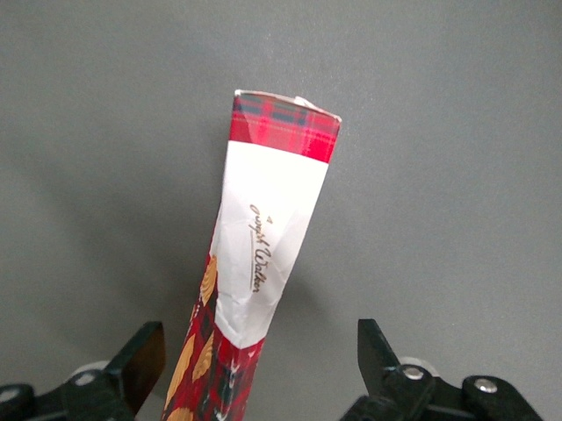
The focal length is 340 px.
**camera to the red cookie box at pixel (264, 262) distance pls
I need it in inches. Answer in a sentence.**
In camera coordinates, the red cookie box at pixel (264, 262) has a depth of 5 in.

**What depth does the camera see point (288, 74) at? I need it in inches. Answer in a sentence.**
Point (288, 74) appears at a camera distance of 9 in.

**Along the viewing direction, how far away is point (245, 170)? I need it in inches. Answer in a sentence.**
Point (245, 170) lies at roughly 5 in from the camera.

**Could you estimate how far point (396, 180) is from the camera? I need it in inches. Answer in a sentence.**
Seen from the camera, point (396, 180) lies at a depth of 9 in.

